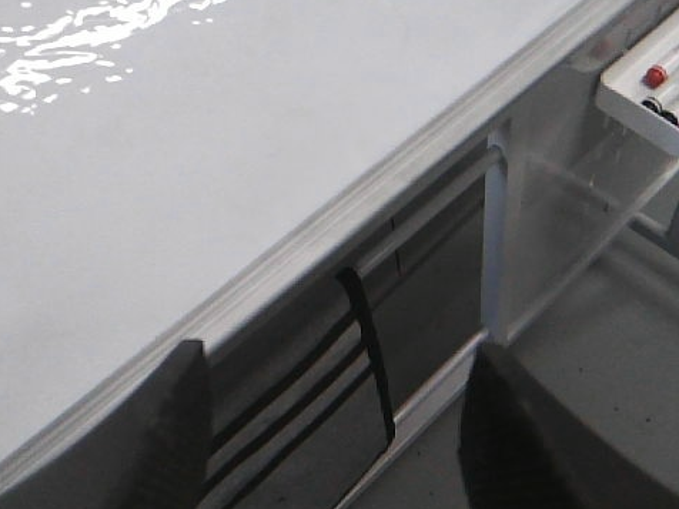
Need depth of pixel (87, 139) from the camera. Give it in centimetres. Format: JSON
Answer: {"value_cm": 26.4}
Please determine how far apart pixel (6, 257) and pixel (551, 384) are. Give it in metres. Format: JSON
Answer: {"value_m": 1.007}
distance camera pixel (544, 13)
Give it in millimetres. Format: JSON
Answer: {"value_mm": 355}
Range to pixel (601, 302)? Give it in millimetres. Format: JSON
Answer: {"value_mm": 1195}
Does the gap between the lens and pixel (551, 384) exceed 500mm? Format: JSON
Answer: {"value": true}
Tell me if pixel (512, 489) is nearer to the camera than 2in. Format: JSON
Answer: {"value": false}
